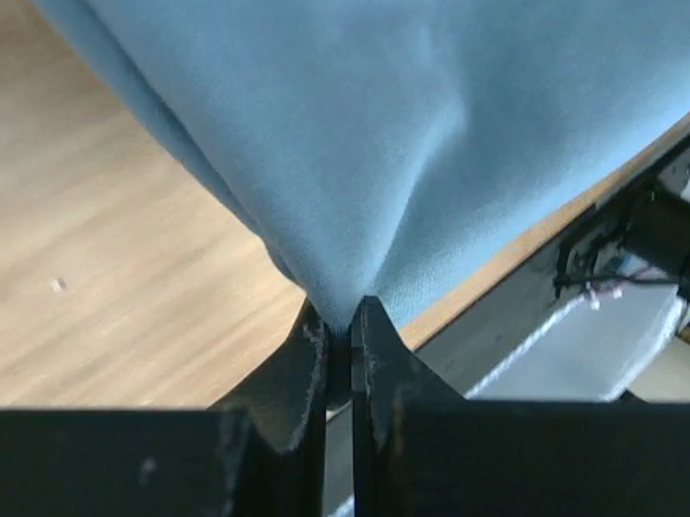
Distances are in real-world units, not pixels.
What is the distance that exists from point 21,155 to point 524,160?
0.14 m

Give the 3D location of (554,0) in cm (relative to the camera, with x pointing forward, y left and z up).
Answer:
(18.1, -6.3, 7.8)

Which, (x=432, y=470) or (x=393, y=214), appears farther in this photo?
(x=393, y=214)

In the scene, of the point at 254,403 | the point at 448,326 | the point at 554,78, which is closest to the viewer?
the point at 254,403

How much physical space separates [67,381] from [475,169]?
16.0cm

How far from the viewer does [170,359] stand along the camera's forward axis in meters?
0.25

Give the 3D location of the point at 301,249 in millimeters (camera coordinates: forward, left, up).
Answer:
(133, 9, 2)

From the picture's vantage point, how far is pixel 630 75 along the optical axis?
0.18 m

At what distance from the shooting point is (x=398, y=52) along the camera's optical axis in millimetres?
161

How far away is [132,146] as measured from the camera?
0.614 feet

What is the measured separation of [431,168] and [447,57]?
0.114ft

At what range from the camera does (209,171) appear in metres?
0.14

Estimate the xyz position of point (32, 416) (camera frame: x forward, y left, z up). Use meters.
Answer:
(0.035, 0.017, -0.009)

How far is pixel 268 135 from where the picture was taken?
0.14 meters

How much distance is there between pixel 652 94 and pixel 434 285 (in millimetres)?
92

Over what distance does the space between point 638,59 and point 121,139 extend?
0.512 ft

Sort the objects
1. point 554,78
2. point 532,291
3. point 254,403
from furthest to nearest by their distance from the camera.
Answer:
point 532,291, point 554,78, point 254,403

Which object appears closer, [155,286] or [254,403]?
[254,403]

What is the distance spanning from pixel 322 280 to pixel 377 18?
0.07 metres

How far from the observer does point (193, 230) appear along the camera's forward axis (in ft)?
0.73

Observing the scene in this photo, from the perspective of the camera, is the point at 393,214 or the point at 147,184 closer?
the point at 393,214

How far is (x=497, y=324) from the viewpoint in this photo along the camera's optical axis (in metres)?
0.46

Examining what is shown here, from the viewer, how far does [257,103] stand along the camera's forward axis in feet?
0.46
